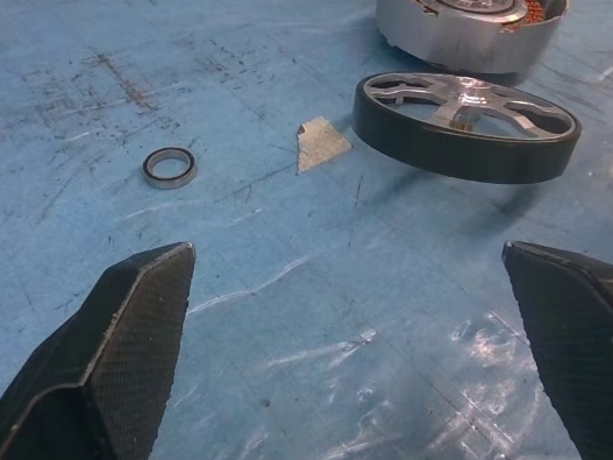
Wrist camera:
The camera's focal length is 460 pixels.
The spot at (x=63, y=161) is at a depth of 17.9 cm.
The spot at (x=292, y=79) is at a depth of 22.6 cm.
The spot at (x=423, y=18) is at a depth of 21.7 cm.
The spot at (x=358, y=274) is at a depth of 15.3 cm.
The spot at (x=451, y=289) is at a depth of 15.1 cm.
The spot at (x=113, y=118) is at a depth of 19.9 cm.
